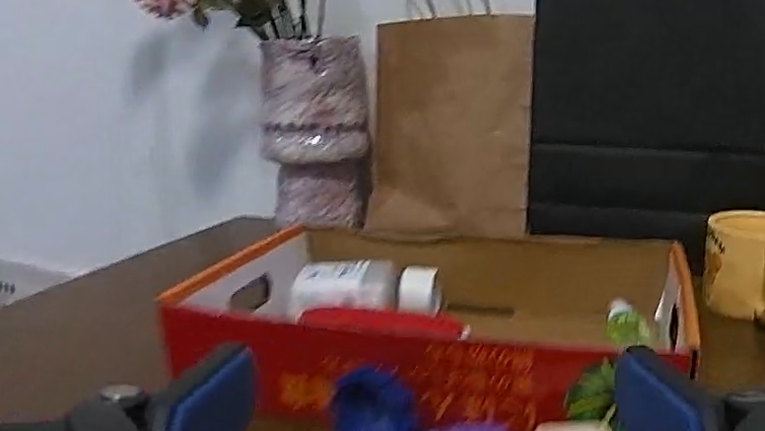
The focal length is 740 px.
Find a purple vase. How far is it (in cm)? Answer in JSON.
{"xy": [312, 84], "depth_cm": 83.5}
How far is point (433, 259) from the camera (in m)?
0.627
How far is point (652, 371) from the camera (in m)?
0.120
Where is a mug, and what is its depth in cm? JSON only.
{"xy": [756, 262], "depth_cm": 56.7}
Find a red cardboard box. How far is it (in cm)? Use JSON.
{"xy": [531, 302], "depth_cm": 61.0}
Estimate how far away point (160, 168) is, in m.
1.091
